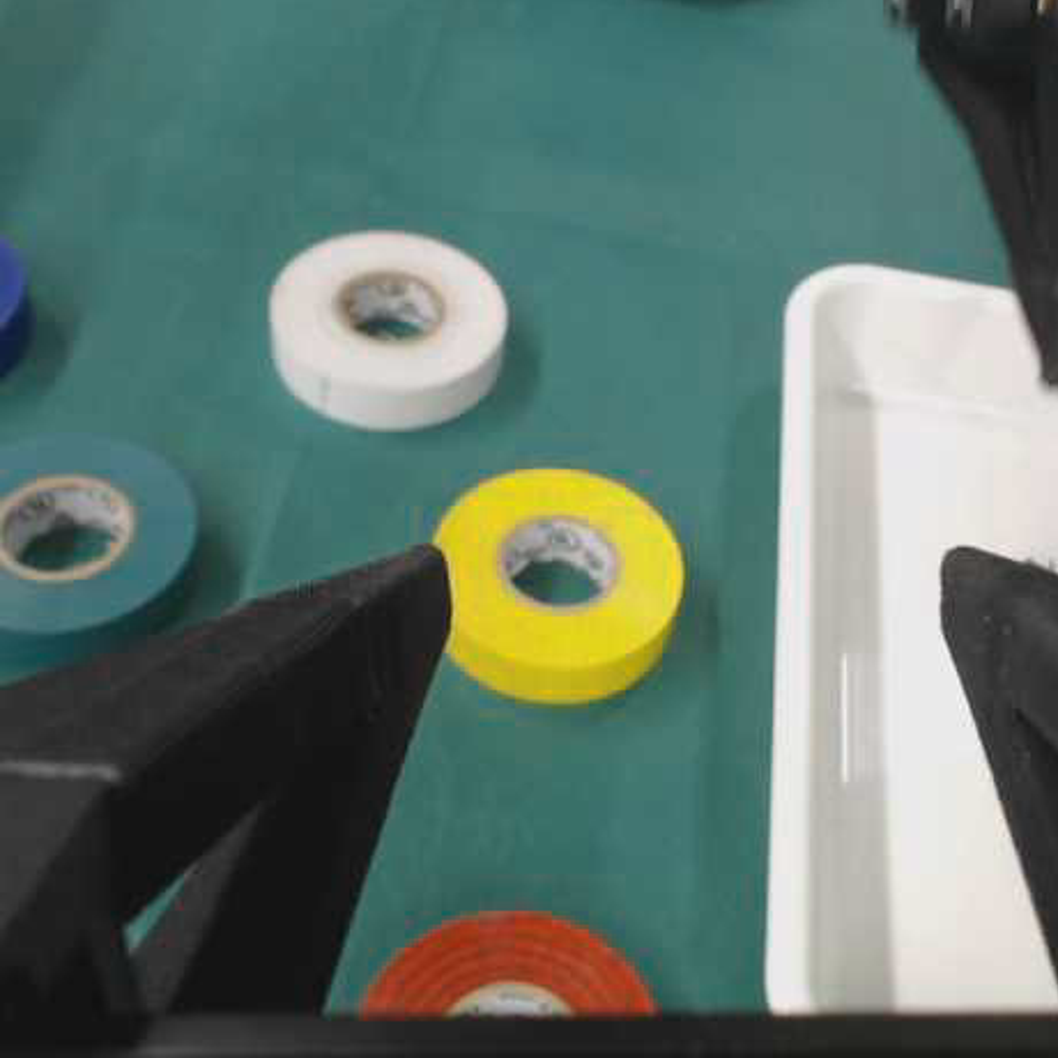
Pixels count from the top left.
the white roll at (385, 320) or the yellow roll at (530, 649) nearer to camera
the yellow roll
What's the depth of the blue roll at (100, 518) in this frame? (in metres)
about 0.427 metres
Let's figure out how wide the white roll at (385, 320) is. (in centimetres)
about 7.2 centimetres
